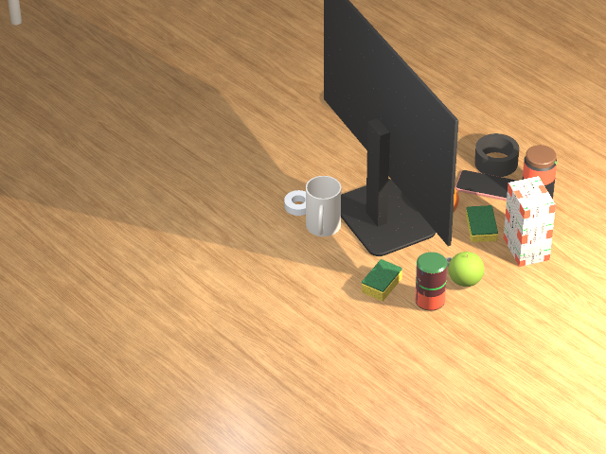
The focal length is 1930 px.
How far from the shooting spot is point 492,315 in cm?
417.4

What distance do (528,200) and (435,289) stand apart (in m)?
0.29

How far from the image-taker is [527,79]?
4770 millimetres

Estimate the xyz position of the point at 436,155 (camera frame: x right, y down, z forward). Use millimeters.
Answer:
(279, -149, 4014)

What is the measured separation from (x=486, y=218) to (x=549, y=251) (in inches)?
6.81

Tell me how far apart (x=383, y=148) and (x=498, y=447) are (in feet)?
2.40

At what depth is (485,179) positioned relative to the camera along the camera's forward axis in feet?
14.72

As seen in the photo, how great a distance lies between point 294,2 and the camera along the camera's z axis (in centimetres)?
501.4

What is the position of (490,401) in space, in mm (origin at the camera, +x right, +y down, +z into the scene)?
(390, 362, 3991)

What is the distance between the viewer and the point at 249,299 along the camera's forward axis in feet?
13.83

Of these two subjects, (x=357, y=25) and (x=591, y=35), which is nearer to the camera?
(x=357, y=25)

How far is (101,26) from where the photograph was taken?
4943mm

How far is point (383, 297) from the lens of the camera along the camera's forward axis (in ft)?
13.77

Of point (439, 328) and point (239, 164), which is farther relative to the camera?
point (239, 164)

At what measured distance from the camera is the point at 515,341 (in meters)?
4.12

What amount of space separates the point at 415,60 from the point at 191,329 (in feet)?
3.51
